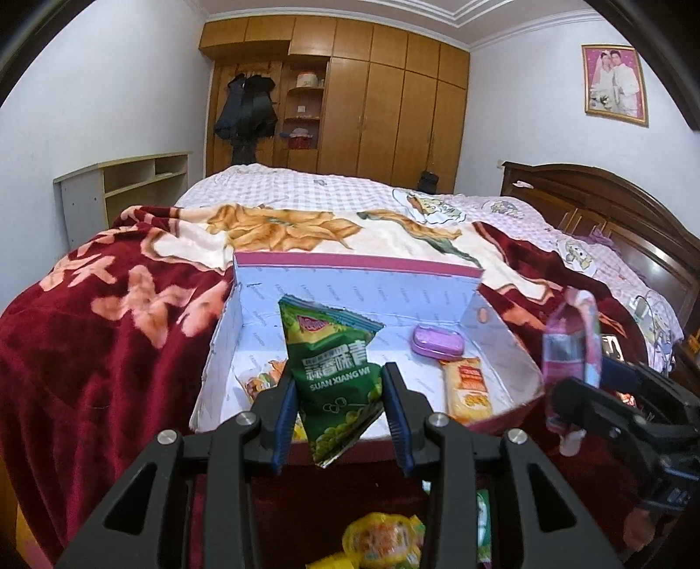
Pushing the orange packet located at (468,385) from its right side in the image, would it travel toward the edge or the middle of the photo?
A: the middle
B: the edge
A

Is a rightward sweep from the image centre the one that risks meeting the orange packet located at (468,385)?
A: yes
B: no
A

